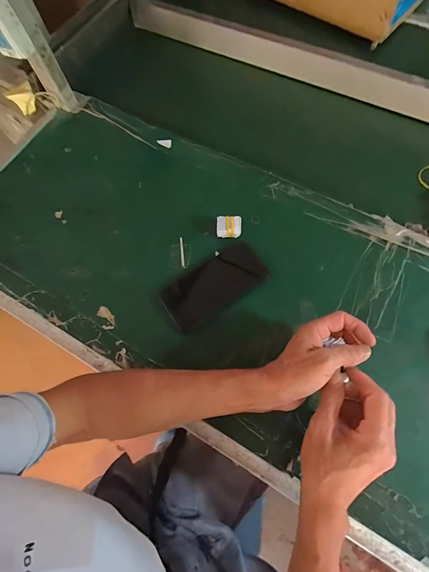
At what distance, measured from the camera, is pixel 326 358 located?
0.307 meters

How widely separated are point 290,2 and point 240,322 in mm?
725

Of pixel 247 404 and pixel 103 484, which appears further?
pixel 103 484

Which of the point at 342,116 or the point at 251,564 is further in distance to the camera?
the point at 342,116

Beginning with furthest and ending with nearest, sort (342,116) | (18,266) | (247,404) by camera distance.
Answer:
(342,116)
(18,266)
(247,404)

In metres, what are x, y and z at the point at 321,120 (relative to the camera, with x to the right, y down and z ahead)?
(0.230, -0.356, 0.632)

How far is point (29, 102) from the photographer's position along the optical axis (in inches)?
22.02

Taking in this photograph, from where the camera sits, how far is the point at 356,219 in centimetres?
47.1

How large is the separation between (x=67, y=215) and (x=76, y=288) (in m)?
0.131

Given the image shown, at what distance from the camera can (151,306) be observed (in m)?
0.442

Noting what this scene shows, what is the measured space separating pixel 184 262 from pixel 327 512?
1.137ft

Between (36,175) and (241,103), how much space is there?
44.5 centimetres

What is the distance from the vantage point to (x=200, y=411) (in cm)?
33.9

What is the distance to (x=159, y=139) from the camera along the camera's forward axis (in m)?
0.536

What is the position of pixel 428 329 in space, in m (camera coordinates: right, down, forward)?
(0.297, 0.060, 0.407)

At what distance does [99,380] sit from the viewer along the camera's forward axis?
1.133ft

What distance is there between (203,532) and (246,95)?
0.808m

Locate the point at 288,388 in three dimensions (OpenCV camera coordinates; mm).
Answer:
(78, 107, 310)

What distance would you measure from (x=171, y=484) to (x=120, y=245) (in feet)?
1.236

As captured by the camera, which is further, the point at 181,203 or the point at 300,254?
the point at 181,203

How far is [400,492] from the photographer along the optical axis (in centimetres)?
34.9

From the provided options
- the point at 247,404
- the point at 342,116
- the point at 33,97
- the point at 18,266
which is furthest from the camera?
the point at 342,116

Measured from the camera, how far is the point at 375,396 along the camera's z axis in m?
0.294
